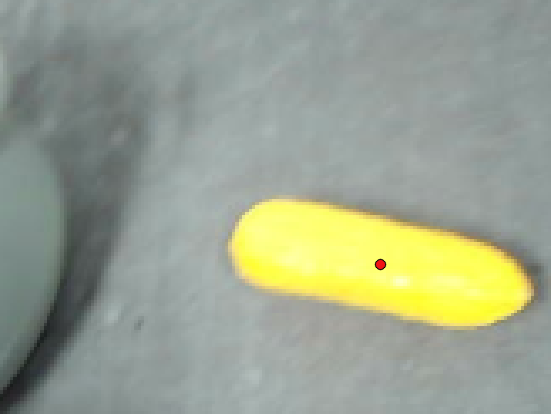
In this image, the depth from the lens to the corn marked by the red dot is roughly 13 inches.
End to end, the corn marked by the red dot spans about 5 inches.
